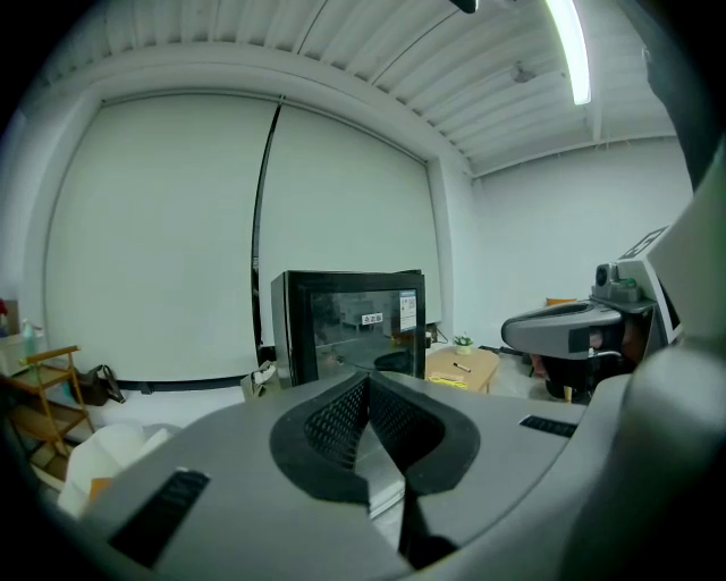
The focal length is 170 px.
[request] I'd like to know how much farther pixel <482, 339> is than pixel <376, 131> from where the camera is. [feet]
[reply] ~2.6 ft
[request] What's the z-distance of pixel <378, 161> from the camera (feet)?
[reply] ~4.6 ft
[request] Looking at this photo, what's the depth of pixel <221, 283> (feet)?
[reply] ~2.7 ft
